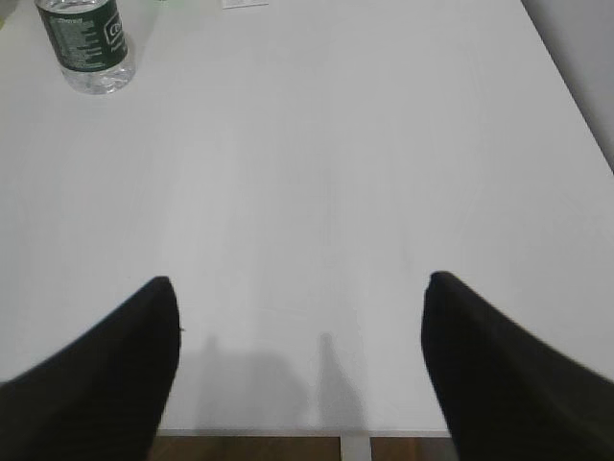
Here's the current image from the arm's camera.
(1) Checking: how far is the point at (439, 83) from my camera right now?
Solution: 0.440 m
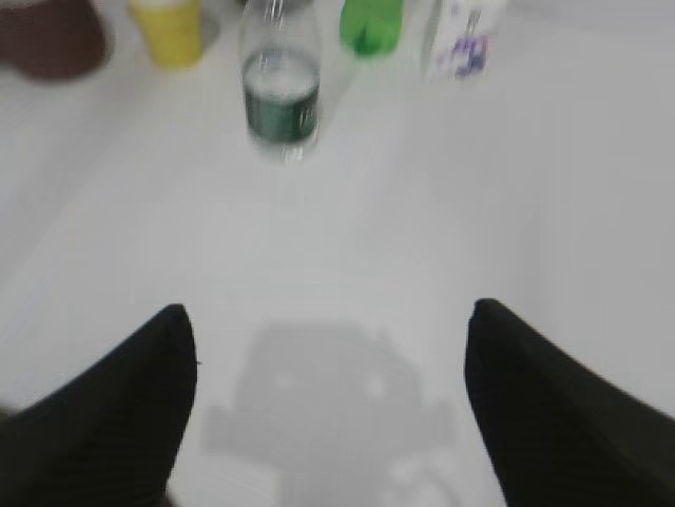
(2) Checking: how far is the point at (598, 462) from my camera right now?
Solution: 0.072 m
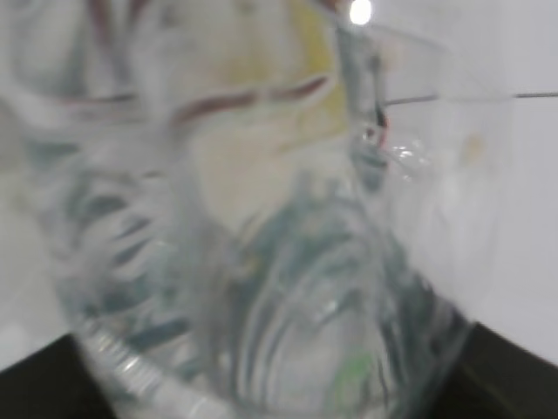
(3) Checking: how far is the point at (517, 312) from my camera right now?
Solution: 0.335 m
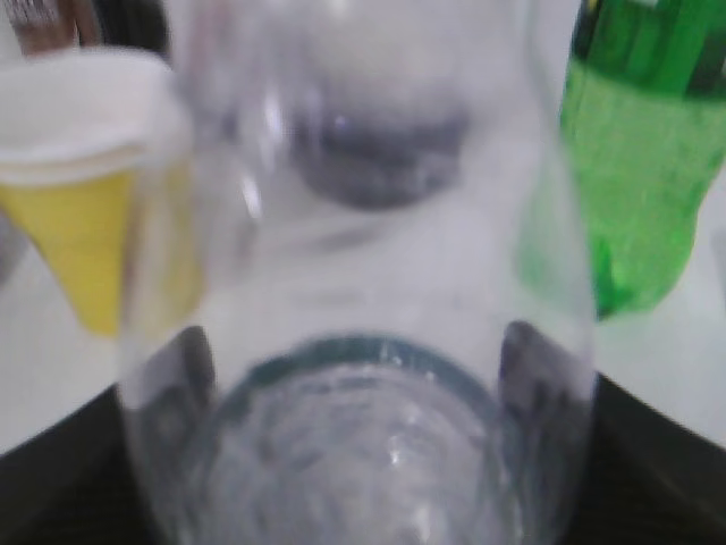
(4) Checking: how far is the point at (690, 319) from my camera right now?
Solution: 0.172 m
